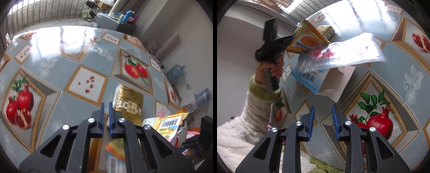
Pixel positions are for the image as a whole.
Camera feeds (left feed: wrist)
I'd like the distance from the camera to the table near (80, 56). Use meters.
0.172 meters
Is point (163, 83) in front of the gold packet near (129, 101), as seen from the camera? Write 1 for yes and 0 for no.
0
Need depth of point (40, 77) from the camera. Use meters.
0.115 meters
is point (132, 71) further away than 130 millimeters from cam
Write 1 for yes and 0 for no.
1
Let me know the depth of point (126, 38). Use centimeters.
30.9 centimeters
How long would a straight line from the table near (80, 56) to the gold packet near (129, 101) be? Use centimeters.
14.1 centimeters
